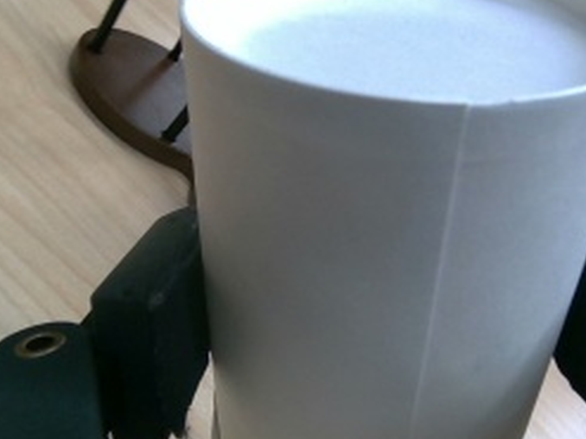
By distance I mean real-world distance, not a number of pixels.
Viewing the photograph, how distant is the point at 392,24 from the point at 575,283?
44 mm

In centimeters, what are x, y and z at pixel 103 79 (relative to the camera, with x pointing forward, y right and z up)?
(27.0, -9.6, 7.2)

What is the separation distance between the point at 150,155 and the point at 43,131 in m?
0.052

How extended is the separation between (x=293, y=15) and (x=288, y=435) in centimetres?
5.9

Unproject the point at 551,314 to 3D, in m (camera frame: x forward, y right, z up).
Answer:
(0.067, 0.035, -0.013)

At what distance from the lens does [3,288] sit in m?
0.173

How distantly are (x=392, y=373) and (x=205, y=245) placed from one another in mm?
31

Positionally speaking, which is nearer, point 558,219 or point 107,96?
point 558,219

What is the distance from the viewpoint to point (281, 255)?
0.196 feet

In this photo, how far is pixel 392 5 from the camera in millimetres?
70

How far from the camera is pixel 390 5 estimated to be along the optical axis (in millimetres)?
70

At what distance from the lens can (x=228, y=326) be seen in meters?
0.075

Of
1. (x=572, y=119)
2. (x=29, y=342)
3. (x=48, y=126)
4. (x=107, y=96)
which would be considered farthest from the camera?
(x=107, y=96)

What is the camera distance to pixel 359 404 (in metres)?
0.067

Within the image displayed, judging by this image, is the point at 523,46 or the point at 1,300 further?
the point at 1,300

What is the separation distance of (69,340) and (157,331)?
11mm

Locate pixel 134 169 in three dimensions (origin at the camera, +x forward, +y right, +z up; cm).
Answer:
(25.6, -7.6, 2.4)

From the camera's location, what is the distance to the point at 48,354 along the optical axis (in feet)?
0.214

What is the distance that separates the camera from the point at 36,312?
0.573 ft

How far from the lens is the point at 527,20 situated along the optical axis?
6.6cm

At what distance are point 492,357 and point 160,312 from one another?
0.141 ft

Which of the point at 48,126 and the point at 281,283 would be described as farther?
the point at 48,126

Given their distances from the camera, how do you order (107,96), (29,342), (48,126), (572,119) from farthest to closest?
1. (107,96)
2. (48,126)
3. (29,342)
4. (572,119)
